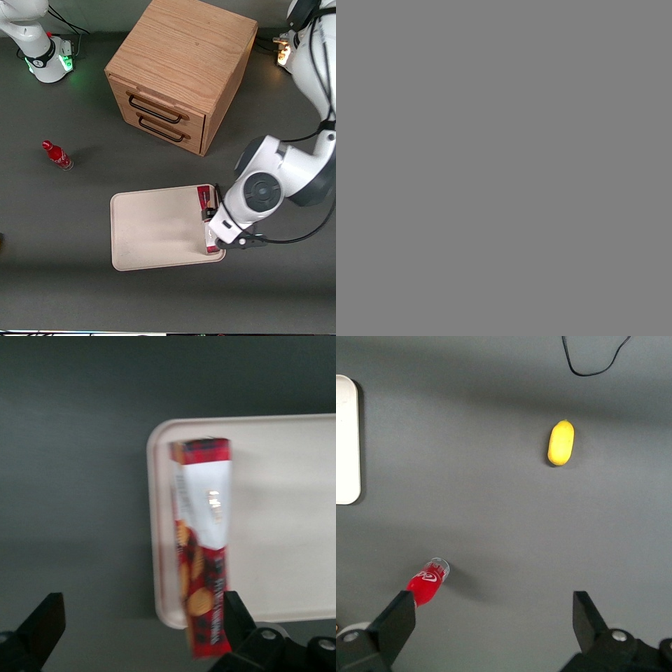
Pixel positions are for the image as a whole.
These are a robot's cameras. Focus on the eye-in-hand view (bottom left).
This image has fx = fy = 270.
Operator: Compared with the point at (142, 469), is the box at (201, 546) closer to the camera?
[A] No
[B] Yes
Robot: B
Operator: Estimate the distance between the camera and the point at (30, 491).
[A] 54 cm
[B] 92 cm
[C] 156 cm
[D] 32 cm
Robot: D
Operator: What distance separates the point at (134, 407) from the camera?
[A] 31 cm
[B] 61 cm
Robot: A
